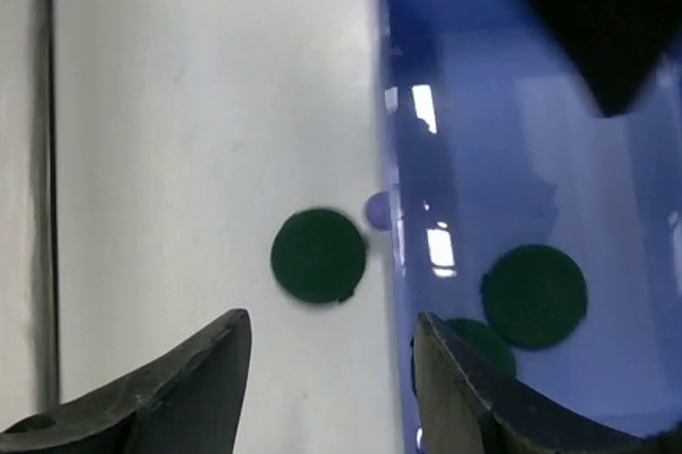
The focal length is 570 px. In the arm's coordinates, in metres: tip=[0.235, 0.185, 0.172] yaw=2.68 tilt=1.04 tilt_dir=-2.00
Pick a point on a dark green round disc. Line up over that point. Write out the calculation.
Dark green round disc: pixel (317, 248)
Where the gripper would land: (359, 337)
Error right in the picture ≈ -0.022 m
Error up in the picture ≈ 0.047 m
Picture right, in the arm's axes = (cos(yaw), sin(yaw)) = (cos(2.68), sin(2.68)) = (-0.895, 0.445)
Picture up, in the arm's axes = (-sin(yaw), cos(yaw)) = (-0.445, -0.895)
Move = error right * picture right + error up * picture up = -0.022 * (-0.895, 0.445) + 0.047 * (-0.445, -0.895) = (-0.001, -0.052) m
Target = tip + move = (0.235, 0.185) + (-0.001, -0.052) = (0.234, 0.133) m
Length of the move = sqrt((-0.001)^2 + (-0.052)^2) = 0.052 m
Lined up before moving (within 0.02 m)? 0.052 >= 0.02, so no
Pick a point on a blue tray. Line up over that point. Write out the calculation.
Blue tray: pixel (663, 195)
Where the gripper would land: (359, 337)
Error right in the picture ≈ 0.164 m
Error up in the picture ≈ 0.075 m
Picture right, in the arm's axes = (cos(yaw), sin(yaw)) = (cos(2.68), sin(2.68)) = (-0.895, 0.445)
Picture up, in the arm's axes = (-sin(yaw), cos(yaw)) = (-0.445, -0.895)
Move = error right * picture right + error up * picture up = 0.164 * (-0.895, 0.445) + 0.075 * (-0.445, -0.895) = (-0.180, 0.006) m
Target = tip + move = (0.235, 0.185) + (-0.180, 0.006) = (0.055, 0.191) m
Length of the move = sqrt((-0.180)^2 + 0.006^2) = 0.180 m
Lined up before moving (within 0.02 m)? 0.180 >= 0.02, so no
